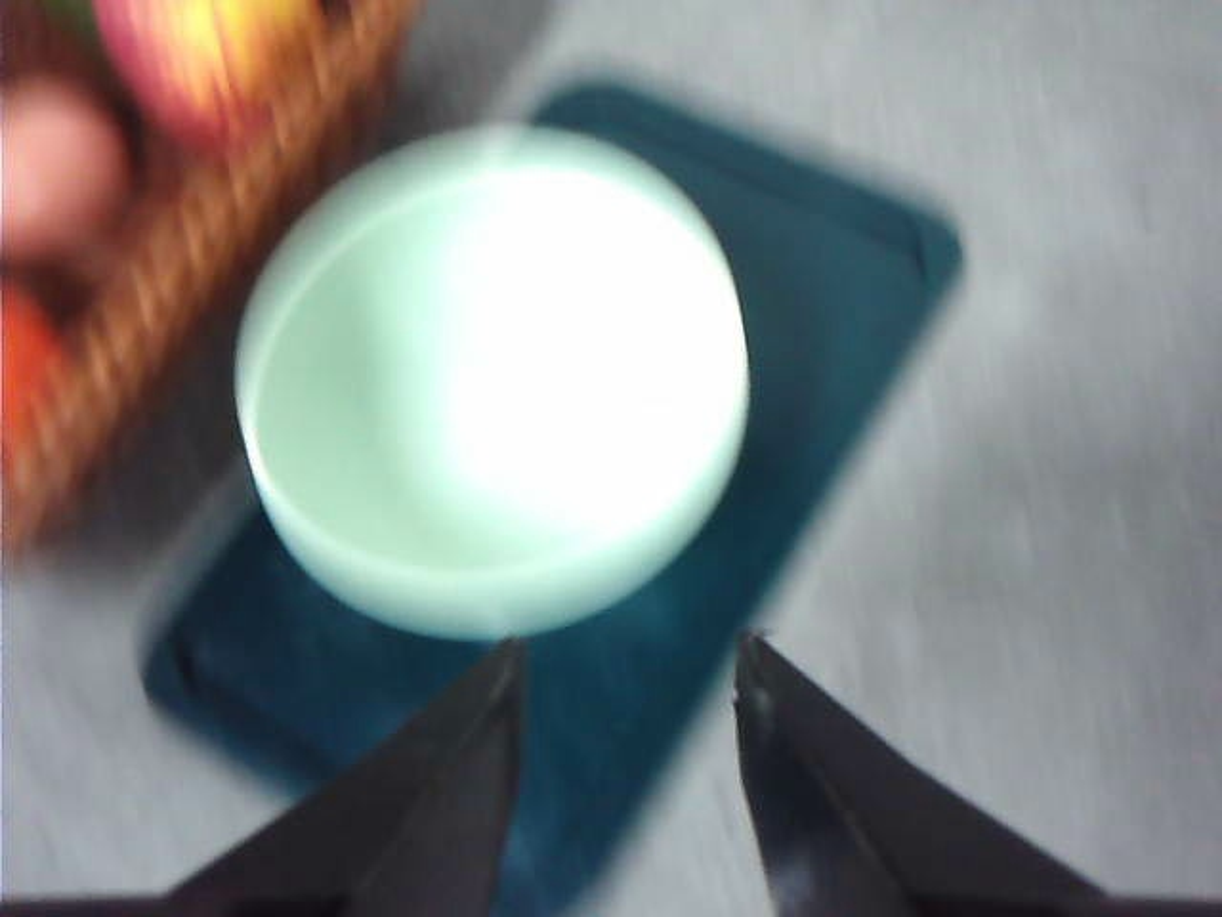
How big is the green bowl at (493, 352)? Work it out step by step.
Real size ≈ 12.9 cm
Opposite edges: (244, 433), (742, 333)
Apparent size = √((742 - 244)² + (433 - 333)²) = 508 px
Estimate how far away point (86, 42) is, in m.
0.317
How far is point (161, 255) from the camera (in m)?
0.229
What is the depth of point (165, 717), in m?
0.266
